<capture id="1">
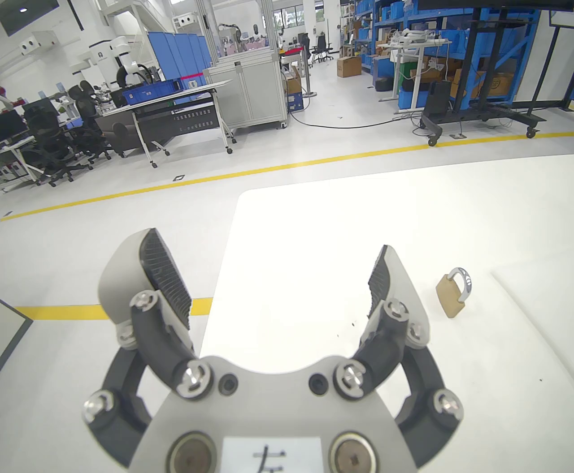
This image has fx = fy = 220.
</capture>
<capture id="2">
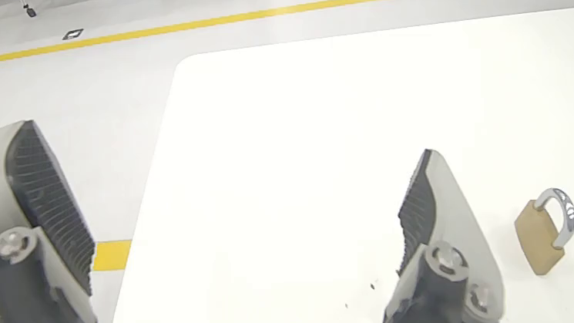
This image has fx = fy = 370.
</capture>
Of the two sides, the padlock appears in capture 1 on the right.
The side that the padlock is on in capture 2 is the right.
